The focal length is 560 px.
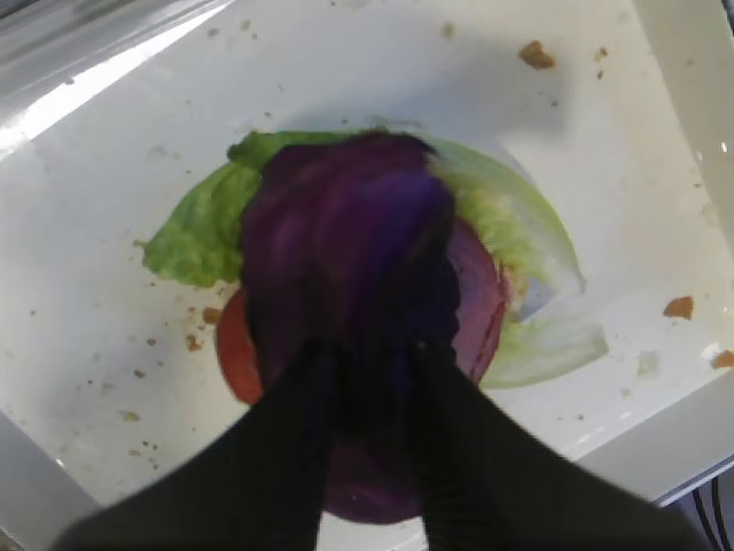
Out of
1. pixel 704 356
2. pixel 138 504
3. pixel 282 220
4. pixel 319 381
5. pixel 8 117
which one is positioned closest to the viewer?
pixel 138 504

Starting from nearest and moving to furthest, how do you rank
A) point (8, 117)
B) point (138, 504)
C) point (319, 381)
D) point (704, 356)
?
point (138, 504)
point (319, 381)
point (8, 117)
point (704, 356)

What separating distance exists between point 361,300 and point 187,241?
2.29 inches

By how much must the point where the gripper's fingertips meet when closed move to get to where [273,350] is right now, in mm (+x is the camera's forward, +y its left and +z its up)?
(10, 23, 4)

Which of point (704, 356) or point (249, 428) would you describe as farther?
point (704, 356)

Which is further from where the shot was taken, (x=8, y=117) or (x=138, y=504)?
(x=8, y=117)

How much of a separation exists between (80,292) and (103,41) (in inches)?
2.89

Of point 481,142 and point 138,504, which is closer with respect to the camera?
point 138,504

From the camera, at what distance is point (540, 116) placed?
173mm

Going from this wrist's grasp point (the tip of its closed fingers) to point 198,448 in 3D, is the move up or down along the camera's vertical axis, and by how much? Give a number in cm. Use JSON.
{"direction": "down", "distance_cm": 4.1}

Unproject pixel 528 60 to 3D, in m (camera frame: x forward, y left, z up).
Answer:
(0.167, -0.047, 0.056)

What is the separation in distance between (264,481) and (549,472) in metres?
0.034

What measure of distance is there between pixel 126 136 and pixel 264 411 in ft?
0.350

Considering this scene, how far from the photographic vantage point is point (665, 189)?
18.6 centimetres

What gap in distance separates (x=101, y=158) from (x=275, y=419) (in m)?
0.111

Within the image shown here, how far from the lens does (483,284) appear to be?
5.88 inches

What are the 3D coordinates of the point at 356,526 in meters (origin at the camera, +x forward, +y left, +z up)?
(0.213, 0.005, -0.104)

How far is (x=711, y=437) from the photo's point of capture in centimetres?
20.3

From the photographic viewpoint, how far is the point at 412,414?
11.1cm

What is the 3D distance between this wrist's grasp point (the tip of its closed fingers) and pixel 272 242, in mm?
38

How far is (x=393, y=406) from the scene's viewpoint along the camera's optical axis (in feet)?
0.381

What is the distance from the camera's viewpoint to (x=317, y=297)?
0.119 metres

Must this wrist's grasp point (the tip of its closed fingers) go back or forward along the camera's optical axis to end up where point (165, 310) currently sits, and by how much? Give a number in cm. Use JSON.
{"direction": "forward", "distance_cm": 5.6}

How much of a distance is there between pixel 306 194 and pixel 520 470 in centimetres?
7.5

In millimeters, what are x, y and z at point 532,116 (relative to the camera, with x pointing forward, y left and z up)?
(172, -50, 41)

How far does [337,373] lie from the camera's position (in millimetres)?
115

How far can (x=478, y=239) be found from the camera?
0.494ft
